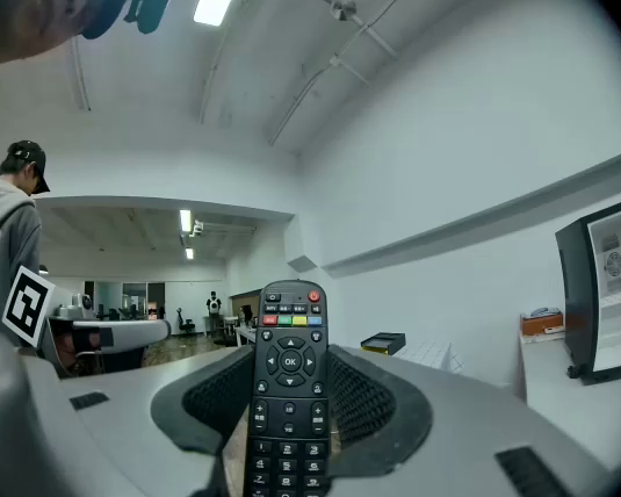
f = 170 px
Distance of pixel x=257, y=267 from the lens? About 3.71 m.
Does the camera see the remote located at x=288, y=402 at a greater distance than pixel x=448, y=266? No.
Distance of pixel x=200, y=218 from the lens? About 3.86 m.
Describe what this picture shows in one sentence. A gripper holds a black remote control upright in a large white-walled room, with a person in a dark cap standing at the left.
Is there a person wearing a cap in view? Yes, at the left.
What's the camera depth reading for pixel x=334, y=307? About 1.91 m.
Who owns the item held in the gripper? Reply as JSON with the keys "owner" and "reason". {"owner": null, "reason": "The photo doesn't show who owns it."}
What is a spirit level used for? It is used to check whether a surface is perfectly horizontal or vertical.
